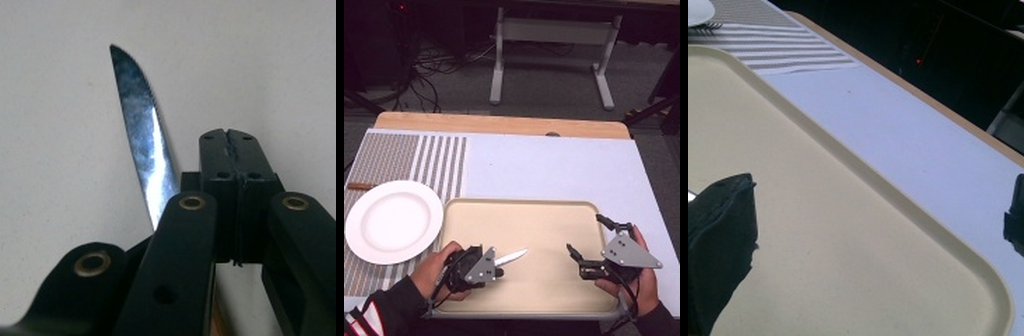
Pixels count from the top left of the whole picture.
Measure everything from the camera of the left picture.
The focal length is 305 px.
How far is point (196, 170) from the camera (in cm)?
10.6
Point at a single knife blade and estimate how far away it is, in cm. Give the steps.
Location: (145, 140)
Opposite edges: (128, 138), (162, 129)
Span in the image = √((162 - 128)² + (138 - 129)²) = 35 px
Actual span ≈ 1.5 cm
Depth = focal length × actual span / span in the image = 305 × 1.5 / 35 = 13.1 cm
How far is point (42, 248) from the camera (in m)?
0.12
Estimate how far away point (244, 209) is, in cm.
8.2
